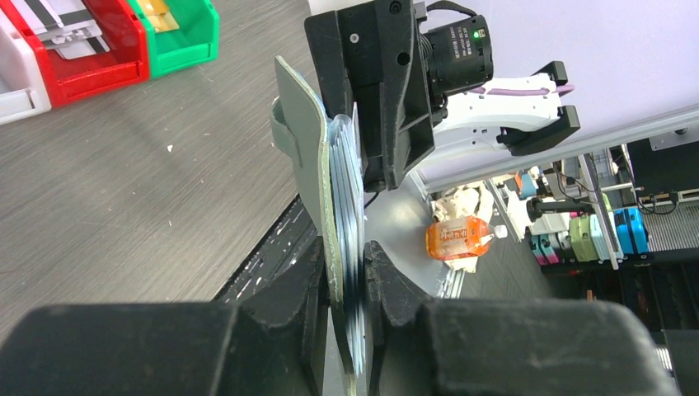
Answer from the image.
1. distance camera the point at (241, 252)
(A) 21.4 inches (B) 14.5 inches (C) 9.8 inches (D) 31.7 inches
(A) 21.4 inches
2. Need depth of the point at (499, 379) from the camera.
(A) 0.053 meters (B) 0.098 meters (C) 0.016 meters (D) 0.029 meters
(D) 0.029 meters
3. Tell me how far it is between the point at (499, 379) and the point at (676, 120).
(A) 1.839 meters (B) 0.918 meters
(B) 0.918 meters
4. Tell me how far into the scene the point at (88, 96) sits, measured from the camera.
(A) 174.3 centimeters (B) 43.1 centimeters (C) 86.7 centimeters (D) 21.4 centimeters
(B) 43.1 centimeters
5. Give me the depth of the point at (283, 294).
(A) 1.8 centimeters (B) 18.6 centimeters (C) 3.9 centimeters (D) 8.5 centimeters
(D) 8.5 centimeters
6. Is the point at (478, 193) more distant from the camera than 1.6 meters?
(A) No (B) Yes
(A) No
